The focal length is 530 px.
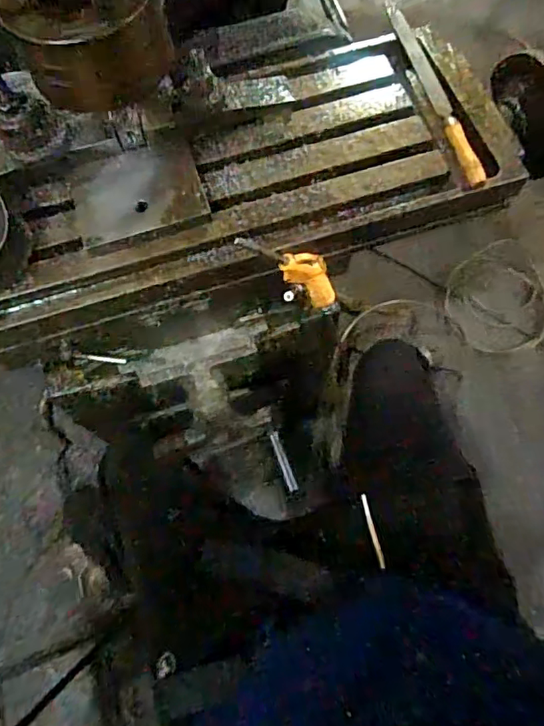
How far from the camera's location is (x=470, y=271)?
143.2cm

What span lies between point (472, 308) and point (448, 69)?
0.941 metres

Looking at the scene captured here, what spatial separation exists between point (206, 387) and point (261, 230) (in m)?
0.232

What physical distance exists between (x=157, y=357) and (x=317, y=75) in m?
0.388

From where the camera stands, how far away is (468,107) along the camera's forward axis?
1.885ft

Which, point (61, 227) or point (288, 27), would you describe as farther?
point (288, 27)

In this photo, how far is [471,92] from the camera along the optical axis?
0.581 meters

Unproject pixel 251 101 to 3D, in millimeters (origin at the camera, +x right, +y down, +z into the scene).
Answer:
(-21, -275, 527)

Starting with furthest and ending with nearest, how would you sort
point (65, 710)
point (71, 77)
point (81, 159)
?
point (65, 710) > point (81, 159) > point (71, 77)

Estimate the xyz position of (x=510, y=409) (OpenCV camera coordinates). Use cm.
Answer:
(64.6, 11.6, 151.3)

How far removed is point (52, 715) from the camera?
1134mm

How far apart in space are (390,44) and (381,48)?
1.3cm

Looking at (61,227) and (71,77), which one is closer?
(71,77)

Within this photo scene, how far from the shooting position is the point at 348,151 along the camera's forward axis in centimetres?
54.9

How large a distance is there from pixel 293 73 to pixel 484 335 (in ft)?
3.461

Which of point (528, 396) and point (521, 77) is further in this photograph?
point (528, 396)

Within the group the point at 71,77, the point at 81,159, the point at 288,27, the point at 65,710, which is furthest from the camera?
the point at 65,710

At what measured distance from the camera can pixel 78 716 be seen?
114.5 cm

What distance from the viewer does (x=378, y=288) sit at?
1.490m

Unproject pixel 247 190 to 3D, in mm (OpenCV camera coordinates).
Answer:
(-25, -182, 542)

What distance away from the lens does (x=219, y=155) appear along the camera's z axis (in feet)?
1.816

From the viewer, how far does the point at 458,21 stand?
1.905 metres

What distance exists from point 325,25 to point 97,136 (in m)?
0.312
